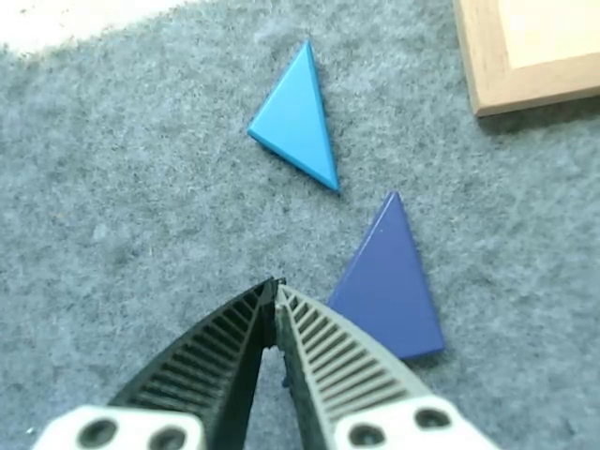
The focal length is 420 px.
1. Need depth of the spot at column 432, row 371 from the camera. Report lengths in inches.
Its depth is about 4.9 inches.
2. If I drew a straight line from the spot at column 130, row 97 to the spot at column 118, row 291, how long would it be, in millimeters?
That's roughly 68 millimeters.
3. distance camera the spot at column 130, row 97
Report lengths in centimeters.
It's roughly 15.0 centimeters from the lens.
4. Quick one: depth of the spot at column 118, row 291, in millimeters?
I'd say 146 millimeters.
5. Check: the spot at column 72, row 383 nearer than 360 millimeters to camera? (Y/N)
Y.
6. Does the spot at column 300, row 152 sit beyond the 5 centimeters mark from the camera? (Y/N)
Y.
